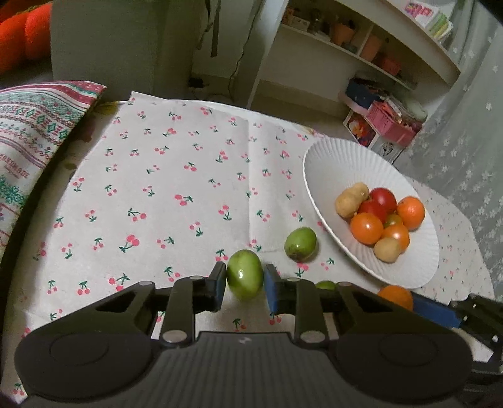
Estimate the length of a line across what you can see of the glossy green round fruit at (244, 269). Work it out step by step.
Real span ≈ 3.4 cm
Edge pixels: (244, 249), (244, 300)
Span in pixels = 300 − 249 = 51 px
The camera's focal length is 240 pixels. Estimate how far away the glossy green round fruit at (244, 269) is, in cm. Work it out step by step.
Distance = focal length × real span ÷ span in pixels = 240 × 3.4 ÷ 51 = 16.0 cm
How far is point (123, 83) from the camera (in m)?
0.262
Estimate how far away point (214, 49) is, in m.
0.603
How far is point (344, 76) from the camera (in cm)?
108.9
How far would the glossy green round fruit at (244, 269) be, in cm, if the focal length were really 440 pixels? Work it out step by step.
Distance = focal length × real span ÷ span in pixels = 440 × 3.4 ÷ 51 = 29.3 cm
